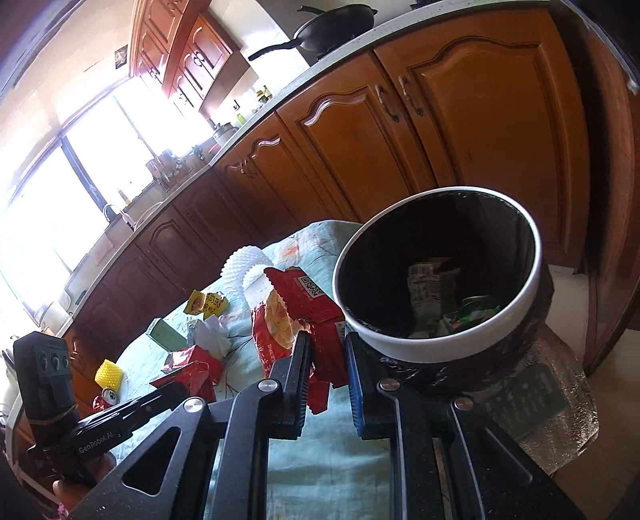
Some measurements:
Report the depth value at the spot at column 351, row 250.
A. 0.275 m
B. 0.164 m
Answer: A
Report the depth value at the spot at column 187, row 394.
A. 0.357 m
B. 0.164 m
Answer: B
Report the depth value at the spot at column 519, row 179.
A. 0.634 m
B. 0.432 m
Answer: B
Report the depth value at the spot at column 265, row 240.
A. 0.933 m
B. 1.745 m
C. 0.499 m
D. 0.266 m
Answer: B
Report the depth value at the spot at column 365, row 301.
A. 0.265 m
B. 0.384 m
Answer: A
